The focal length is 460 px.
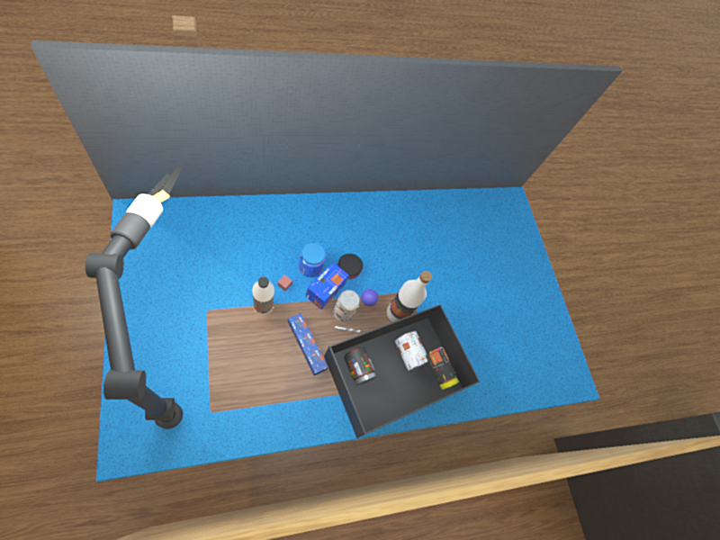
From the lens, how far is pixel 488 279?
1644mm

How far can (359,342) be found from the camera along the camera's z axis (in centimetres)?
142.4

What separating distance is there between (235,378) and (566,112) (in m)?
1.346

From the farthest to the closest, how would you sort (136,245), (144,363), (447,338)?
(447,338)
(144,363)
(136,245)

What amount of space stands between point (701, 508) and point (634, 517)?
32.0 cm

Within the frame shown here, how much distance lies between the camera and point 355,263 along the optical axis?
1530mm

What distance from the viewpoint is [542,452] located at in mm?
2125

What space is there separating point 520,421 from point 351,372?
120.5 centimetres

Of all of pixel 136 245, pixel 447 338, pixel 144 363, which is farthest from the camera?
pixel 447 338

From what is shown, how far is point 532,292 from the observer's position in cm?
165.8

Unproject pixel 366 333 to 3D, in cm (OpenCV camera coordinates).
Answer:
(2.0, 18.7, 134.6)

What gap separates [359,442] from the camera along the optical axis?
6.527 feet

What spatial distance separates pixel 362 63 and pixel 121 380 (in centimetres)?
92.5

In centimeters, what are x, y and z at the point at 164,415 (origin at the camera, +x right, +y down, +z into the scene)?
(-48.2, 35.8, 112.2)

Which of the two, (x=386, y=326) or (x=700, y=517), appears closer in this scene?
(x=386, y=326)

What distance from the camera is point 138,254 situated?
1436mm

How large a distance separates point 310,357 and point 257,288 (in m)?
0.265

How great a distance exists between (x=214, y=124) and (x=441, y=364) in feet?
3.121

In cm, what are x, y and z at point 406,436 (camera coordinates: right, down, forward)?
(20.7, 74.6, 203.7)

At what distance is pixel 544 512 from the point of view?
2013 mm

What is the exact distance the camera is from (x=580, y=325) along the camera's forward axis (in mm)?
2458

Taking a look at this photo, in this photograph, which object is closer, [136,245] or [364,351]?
[136,245]

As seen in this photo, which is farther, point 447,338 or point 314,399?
point 447,338
